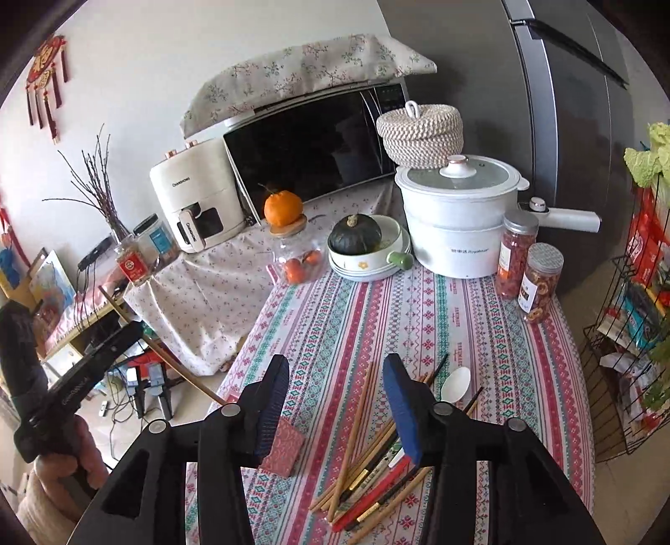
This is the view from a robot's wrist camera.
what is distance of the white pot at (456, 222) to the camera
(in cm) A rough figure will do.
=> 36 cm.
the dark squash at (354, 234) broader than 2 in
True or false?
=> true
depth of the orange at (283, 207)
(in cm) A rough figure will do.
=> I'd say 48 cm.
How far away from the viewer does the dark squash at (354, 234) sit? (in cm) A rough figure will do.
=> The camera is 47 cm from the dark squash at (354, 234).
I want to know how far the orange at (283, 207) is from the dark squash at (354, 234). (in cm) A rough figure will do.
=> Roughly 15 cm in a straight line.
